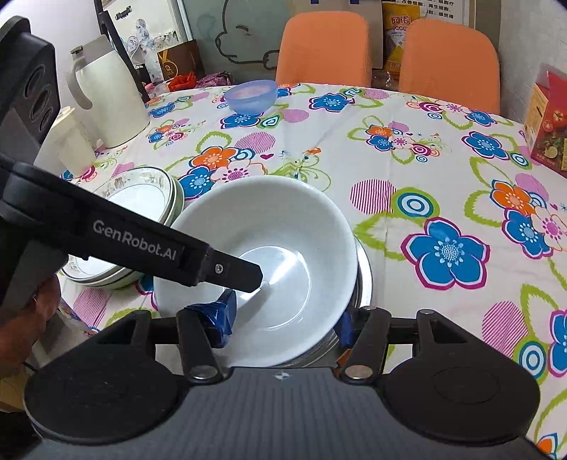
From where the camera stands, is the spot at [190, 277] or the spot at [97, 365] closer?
The spot at [97, 365]

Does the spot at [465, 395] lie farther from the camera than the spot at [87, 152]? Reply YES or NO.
NO

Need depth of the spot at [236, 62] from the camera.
1.476 meters

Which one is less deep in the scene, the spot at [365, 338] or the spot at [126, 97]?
The spot at [365, 338]

